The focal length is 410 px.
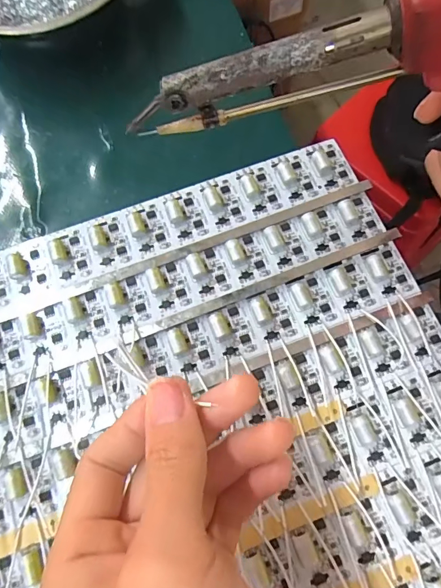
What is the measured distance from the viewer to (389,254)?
0.221 m

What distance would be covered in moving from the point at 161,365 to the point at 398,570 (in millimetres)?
139

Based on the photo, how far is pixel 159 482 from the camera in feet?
0.375

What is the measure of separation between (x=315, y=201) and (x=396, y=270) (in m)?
0.058

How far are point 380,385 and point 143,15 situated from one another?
299mm

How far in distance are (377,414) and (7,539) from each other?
179mm

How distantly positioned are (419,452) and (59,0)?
13.79 inches

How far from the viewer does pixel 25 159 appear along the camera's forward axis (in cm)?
24.9

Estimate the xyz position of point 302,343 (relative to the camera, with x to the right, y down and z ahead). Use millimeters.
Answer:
(42, 25, 207)

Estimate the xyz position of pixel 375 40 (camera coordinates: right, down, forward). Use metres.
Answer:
(0.053, -0.087, 0.139)

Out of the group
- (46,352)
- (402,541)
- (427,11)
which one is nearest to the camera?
(427,11)

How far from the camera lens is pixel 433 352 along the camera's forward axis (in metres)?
0.204

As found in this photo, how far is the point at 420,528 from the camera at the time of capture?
0.593ft

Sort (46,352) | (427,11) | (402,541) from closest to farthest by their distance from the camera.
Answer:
(427,11)
(402,541)
(46,352)

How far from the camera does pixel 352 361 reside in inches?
8.03

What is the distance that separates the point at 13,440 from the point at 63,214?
123 mm

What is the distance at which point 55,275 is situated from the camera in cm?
22.2

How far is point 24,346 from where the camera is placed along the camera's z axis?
0.688ft

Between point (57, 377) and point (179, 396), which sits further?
point (57, 377)

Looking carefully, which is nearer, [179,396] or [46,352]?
[179,396]

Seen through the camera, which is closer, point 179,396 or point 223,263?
point 179,396

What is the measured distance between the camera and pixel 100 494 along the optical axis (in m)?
0.133

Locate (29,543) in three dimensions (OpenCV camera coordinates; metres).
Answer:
(-0.085, 0.111, 0.181)
